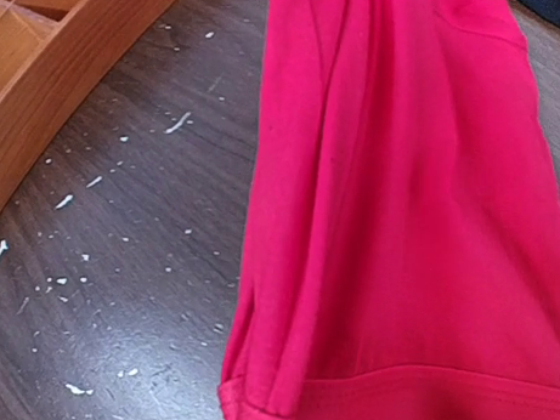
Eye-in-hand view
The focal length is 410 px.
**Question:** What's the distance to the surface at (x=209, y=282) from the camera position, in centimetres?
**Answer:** 17.9 centimetres

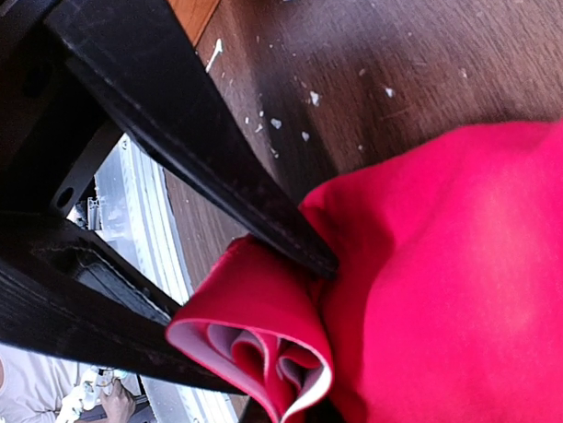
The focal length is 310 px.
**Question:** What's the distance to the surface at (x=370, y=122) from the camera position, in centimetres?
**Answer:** 7.5 centimetres

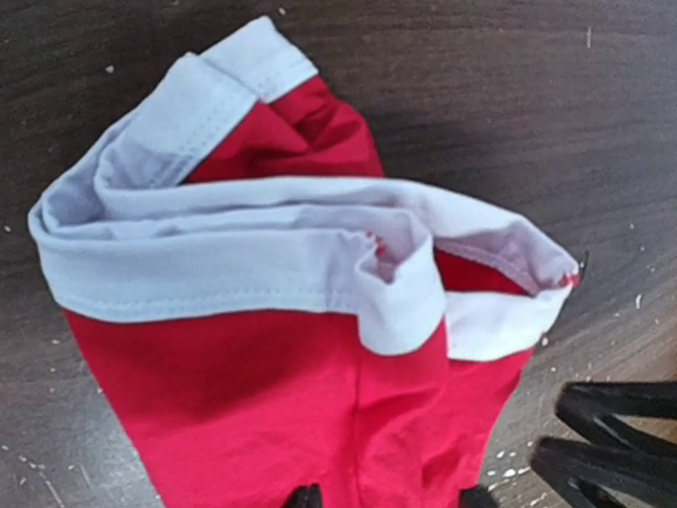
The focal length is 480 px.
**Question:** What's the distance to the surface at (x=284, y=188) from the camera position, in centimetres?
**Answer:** 10.3 centimetres

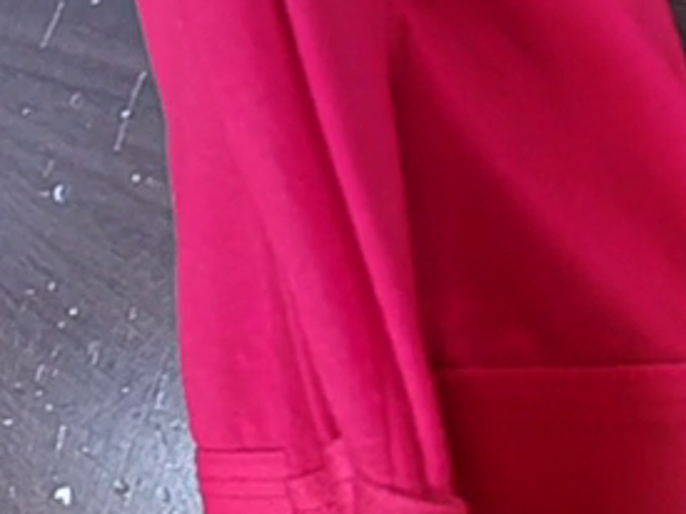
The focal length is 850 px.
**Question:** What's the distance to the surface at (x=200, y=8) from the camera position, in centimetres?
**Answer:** 10.0 centimetres

